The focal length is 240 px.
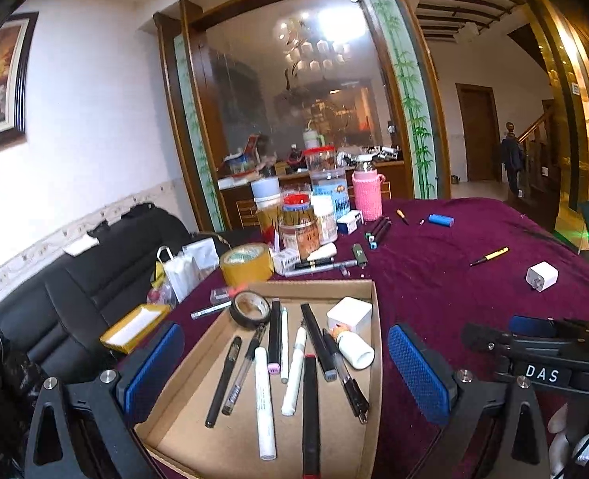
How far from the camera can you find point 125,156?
1.306 meters

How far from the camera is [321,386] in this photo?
219 mm

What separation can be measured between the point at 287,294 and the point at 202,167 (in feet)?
5.310

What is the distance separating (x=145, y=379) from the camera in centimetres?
6.4

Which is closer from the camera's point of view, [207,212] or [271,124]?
[271,124]

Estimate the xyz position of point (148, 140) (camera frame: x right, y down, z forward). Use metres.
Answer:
(-1.109, -0.775, 1.506)

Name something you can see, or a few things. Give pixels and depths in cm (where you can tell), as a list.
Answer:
- yellow pen (489, 256): 36.8 cm
- black sofa (90, 262): 85.0 cm
- white charger (541, 276)
- small white bottle (353, 348): 23.5 cm
- cardboard tray (371, 296)
- tape ring (250, 308)

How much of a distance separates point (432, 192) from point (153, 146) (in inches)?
80.63

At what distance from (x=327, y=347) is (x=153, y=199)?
1.743m

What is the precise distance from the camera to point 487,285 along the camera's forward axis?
0.304 metres

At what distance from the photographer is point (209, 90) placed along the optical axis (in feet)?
4.734

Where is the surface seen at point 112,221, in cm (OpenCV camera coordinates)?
(-113.1, -12.7, 119.6)

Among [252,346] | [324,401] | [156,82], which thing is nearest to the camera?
[324,401]

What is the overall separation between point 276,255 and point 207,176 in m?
1.469

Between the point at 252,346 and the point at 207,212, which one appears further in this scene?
the point at 207,212

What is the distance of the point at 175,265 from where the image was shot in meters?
0.954

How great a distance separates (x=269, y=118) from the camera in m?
1.502

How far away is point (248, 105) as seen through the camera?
1.494m
